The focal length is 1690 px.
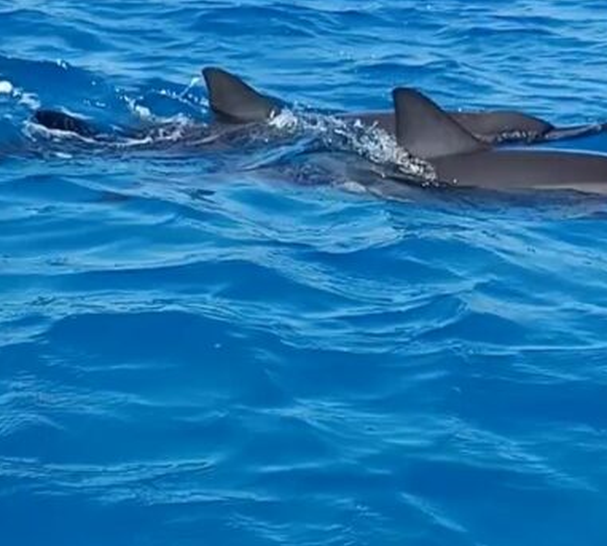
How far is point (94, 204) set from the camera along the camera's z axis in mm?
8924

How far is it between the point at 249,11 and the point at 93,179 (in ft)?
17.7

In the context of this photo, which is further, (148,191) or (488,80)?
(488,80)

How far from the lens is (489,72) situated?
42.4 feet

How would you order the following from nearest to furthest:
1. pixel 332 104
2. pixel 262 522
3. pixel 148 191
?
pixel 262 522 → pixel 148 191 → pixel 332 104

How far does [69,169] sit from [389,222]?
1.92m

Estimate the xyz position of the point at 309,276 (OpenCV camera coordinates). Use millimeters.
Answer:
(30, 15, 7933)

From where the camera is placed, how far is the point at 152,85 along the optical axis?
11850mm

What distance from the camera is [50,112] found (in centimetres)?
1027

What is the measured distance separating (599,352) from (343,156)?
3.03m

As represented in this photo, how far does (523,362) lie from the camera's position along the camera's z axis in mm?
7058

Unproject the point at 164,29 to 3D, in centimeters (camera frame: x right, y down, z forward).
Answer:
(-113, -199, 1376)

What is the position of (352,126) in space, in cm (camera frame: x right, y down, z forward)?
(30, -90, 1037)

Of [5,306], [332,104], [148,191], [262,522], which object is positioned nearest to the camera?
[262,522]

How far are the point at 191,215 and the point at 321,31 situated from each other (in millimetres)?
5389

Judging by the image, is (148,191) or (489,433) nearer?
(489,433)

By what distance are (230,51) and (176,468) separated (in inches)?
296

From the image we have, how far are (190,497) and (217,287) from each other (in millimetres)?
2117

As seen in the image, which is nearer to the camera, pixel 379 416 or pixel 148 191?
pixel 379 416

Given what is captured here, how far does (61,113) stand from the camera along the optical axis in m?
10.4

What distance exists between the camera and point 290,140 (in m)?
10.1

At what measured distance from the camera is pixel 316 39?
1363 centimetres

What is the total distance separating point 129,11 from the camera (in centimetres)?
1422
